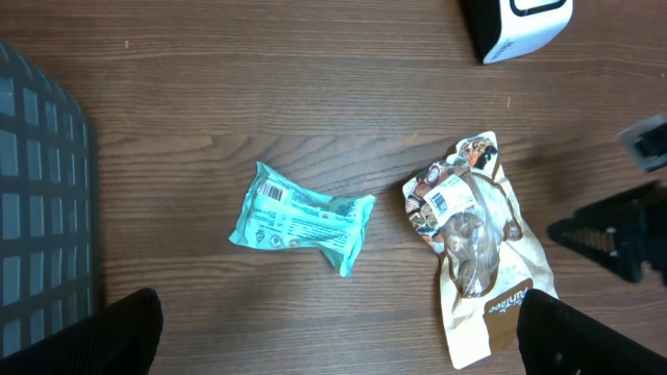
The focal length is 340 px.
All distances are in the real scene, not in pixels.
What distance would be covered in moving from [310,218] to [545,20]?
0.323 m

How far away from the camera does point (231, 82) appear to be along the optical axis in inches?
14.13

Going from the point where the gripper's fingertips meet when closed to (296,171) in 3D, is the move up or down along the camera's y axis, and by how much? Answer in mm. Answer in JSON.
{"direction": "up", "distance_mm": 52}

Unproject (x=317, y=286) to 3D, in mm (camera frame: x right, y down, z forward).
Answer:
(-19, 104, 357)

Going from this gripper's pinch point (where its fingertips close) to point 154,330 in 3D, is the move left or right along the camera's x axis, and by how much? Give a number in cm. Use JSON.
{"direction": "left", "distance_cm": 4.9}

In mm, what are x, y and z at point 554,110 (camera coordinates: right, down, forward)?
(274, -97, 419)

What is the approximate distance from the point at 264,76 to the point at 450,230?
256 millimetres

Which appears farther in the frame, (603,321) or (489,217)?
(603,321)

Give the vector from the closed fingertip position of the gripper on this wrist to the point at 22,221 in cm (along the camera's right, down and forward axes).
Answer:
(-19.7, -1.3, 11.7)

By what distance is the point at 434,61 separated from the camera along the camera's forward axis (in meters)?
0.397

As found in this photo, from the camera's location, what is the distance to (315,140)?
14.50 inches

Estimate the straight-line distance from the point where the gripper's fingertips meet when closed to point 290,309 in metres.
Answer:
0.275

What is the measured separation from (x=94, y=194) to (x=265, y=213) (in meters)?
0.163

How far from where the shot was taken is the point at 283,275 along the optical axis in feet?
1.155

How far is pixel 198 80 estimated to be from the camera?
0.354 m

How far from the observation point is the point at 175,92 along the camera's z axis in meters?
0.349

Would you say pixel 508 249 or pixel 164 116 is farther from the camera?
pixel 508 249

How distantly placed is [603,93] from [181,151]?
0.518 m

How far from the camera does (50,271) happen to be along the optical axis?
0.241 metres

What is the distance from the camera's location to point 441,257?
373 mm

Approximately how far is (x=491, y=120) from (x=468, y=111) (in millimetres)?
31

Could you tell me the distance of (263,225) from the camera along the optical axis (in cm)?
32.8

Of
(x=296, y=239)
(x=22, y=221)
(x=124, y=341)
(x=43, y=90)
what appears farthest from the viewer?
(x=296, y=239)

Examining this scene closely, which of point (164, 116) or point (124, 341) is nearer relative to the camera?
point (124, 341)

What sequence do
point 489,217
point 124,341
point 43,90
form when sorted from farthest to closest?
point 489,217
point 43,90
point 124,341

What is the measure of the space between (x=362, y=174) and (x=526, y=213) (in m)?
0.206

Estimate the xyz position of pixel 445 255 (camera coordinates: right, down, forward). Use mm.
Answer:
(118, 72, 363)
